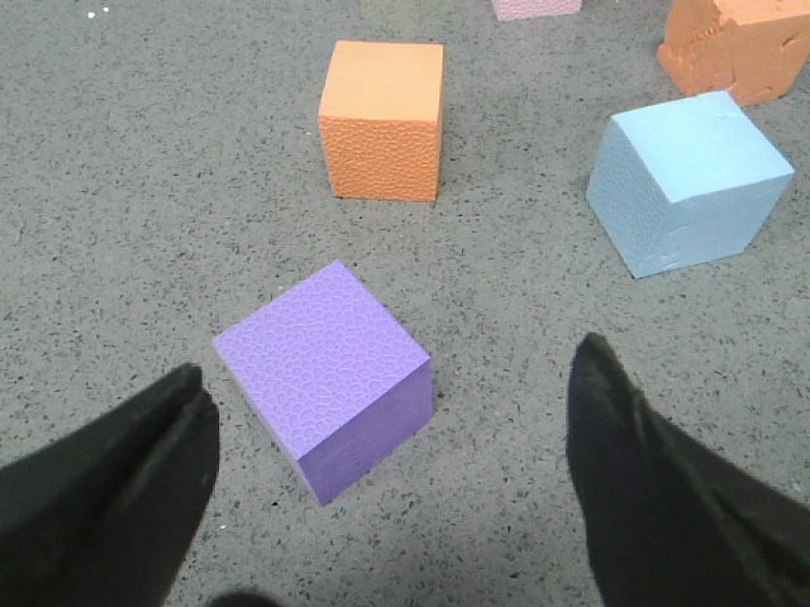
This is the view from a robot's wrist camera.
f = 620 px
Jaw opening for the purple cube in cm? Tell me briefly.
It measures about 6.0 cm.
So how far away from us is the purple cube in this picture in cm? Tell me briefly.
Approximately 22.5 cm.
